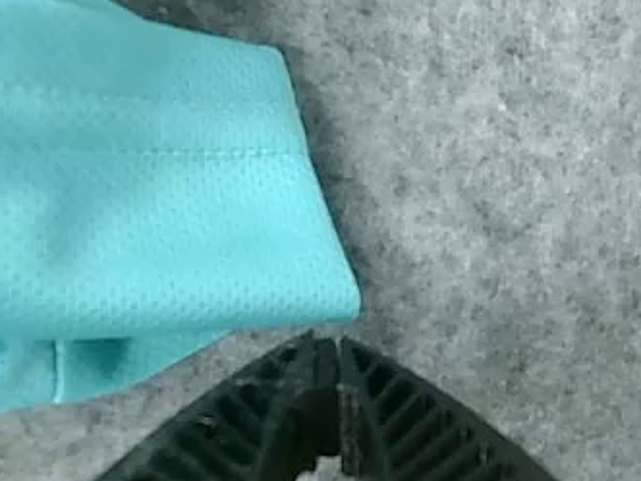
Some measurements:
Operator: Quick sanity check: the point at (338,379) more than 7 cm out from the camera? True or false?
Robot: true
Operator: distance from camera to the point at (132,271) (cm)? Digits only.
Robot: 11.0
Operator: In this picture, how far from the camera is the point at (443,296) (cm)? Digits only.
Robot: 13.9
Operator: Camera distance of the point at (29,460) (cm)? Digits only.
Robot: 13.8
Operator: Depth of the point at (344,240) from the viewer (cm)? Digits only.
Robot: 13.9
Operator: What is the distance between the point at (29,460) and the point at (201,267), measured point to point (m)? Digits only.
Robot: 0.048
